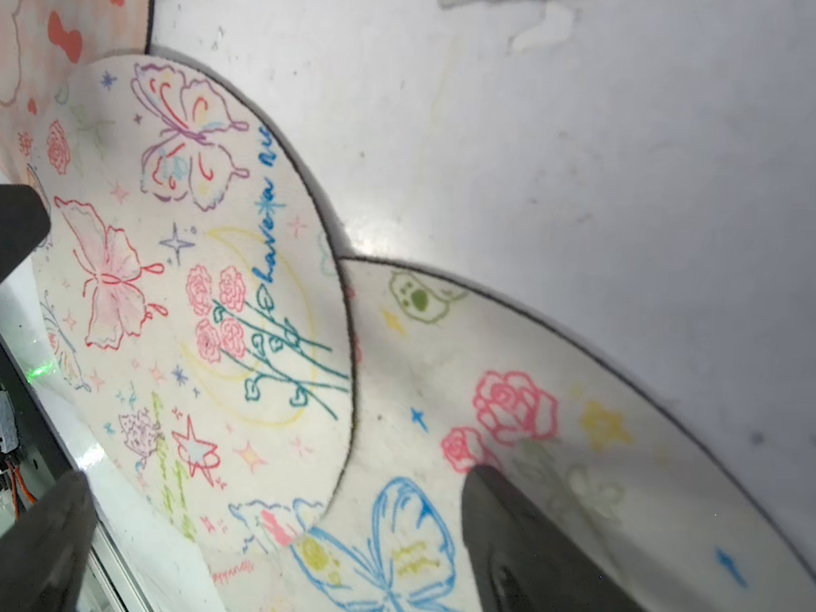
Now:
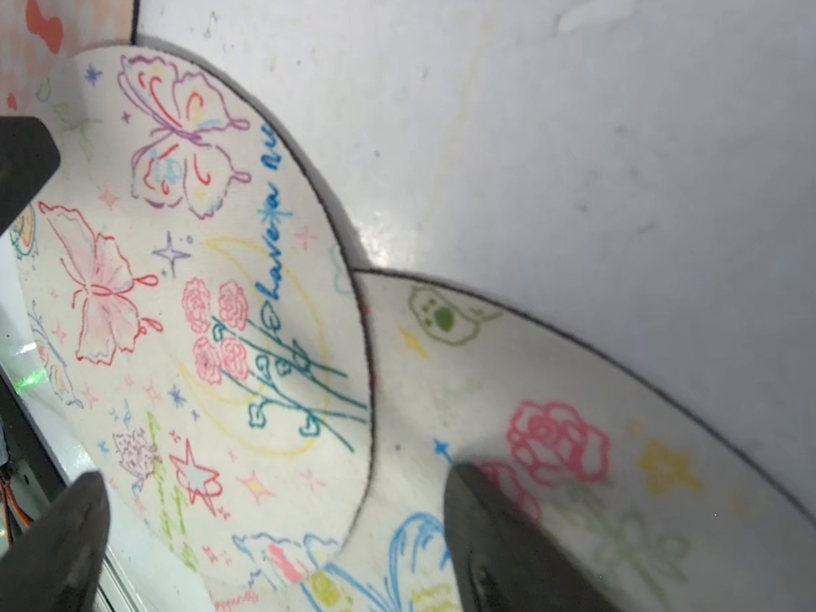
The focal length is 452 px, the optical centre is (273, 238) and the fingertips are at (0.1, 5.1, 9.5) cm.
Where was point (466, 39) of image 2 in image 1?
[436, 56]
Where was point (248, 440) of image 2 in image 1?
[243, 413]
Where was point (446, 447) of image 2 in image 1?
[421, 416]
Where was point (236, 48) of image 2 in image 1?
[240, 59]
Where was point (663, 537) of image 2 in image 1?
[602, 485]
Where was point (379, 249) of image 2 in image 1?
[363, 239]
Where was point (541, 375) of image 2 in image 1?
[501, 347]
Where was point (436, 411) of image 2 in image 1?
[413, 382]
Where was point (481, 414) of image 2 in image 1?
[451, 383]
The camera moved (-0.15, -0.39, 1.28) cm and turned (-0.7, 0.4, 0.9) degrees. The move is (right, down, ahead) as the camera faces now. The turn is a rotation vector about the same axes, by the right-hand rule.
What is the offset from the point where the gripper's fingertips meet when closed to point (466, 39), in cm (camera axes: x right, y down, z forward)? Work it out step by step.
Match in image 1: (436, 56)
Lens distortion: small
With the camera's turn undone = (436, 56) rotated by (0.7, -0.4, -0.9) degrees = (430, 47)
Disparity in x = 430 - 466 = -36 px
Pixels from centre = 430 - 273 = 157 px
Depth = (focal length * move right - pixels from centre * move ahead) / disparity = (452 * (-0.15) - 157 * 1.28) / (-36) = (-67.8 - 200.96) / (-36) = -268.76 / (-36) = 7.5 cm
Right of the camera ≈ 3.2 cm
Down from the camera ≈ -3.1 cm
From the fingertips = (right, down, depth) - fingertips = (3.2, -3.1, 7.5) - (0.1, 5.1, 9.5) = (3.1, -8.2, -2.0) cm
Between the fingers? no
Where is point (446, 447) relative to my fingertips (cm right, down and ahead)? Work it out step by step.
Match in image 1: (421, 416)
Lens distortion: small
With the camera's turn undone = (421, 416) rotated by (0.7, -0.4, -0.9) degrees = (420, 407)
Disparity in y = 407 - 447 = -40 px
Pixels from centre = 407 - 238 = 169 px
Depth = (focal length * move down - pixels from centre * move ahead) / disparity = (452 * (-0.39) - 169 * 1.28) / (-40) = (-176.28 - 216.32) / (-40) = -392.6 / (-40) = 9.8 cm
Right of the camera ≈ 3.8 cm
Down from the camera ≈ 4.2 cm
From the fingertips = (right, down, depth) - fingertips = (3.8, 4.2, 9.8) - (0.1, 5.1, 9.5) = (3.7, -0.9, 0.3) cm
Between the fingers? maybe
